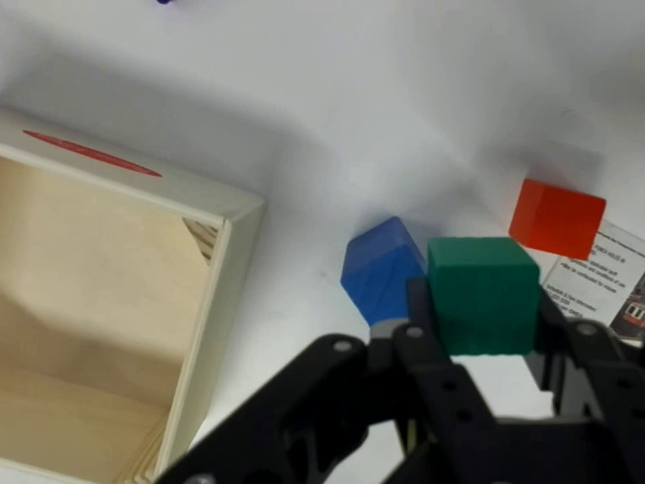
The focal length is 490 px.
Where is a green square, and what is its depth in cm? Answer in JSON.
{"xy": [487, 306], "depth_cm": 14.2}
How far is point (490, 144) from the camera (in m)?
0.234
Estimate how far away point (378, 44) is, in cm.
22.2
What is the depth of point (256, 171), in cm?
23.6
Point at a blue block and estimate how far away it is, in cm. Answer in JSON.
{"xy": [381, 272], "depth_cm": 18.8}
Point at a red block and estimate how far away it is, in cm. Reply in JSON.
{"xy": [560, 220], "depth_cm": 21.4}
